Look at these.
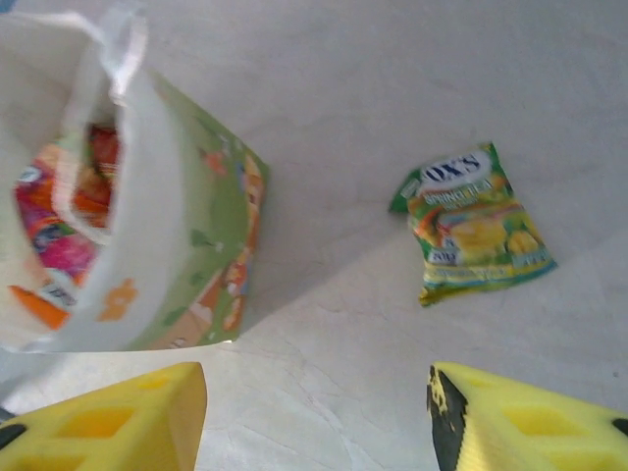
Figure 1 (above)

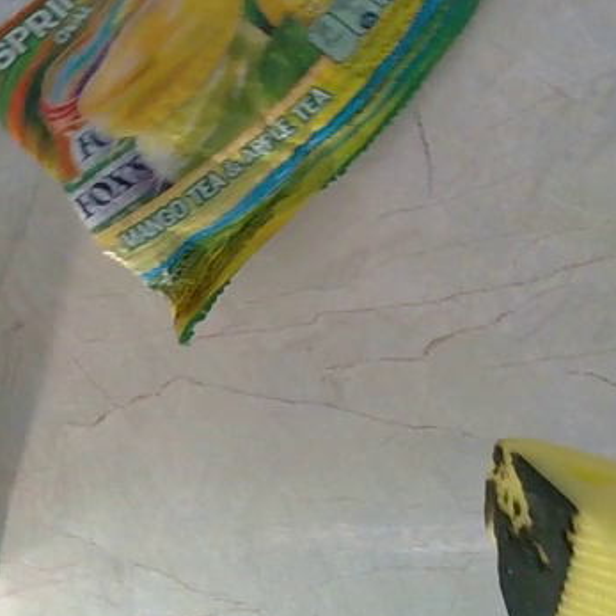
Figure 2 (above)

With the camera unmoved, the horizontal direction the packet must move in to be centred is right.
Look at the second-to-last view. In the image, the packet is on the right.
